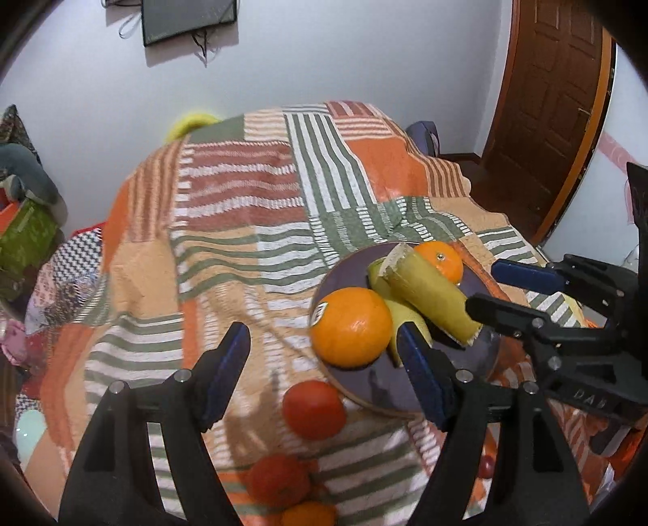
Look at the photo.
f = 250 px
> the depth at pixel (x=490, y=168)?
Approximately 170.0 centimetres
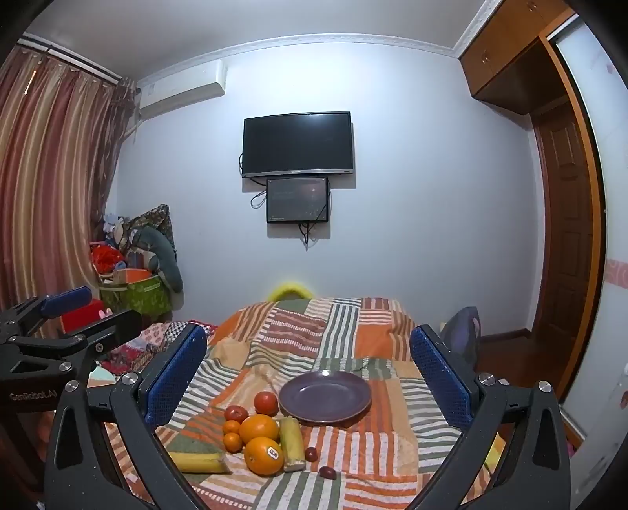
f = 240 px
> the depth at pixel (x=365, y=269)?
Approximately 157.1 centimetres
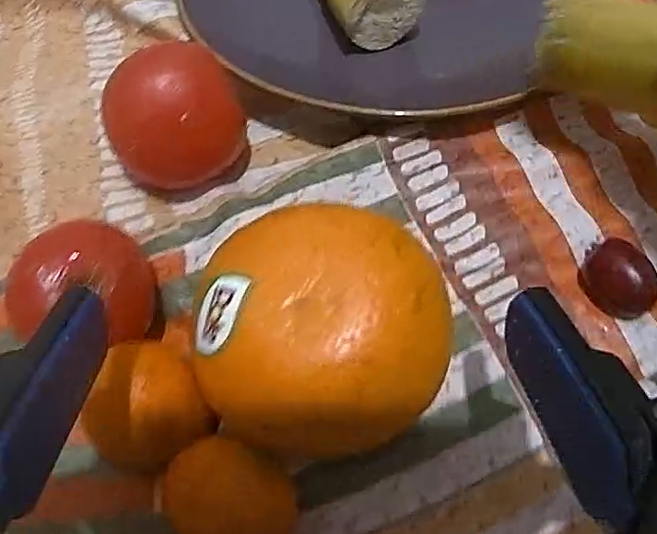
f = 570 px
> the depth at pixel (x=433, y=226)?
Approximately 17.7 centimetres
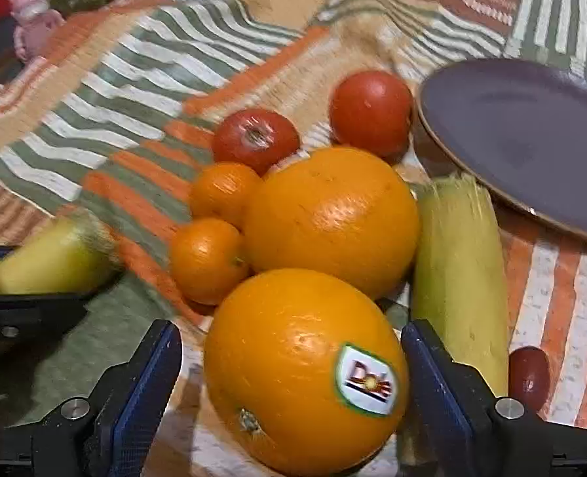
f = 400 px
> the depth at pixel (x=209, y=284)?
Approximately 15.0 centimetres
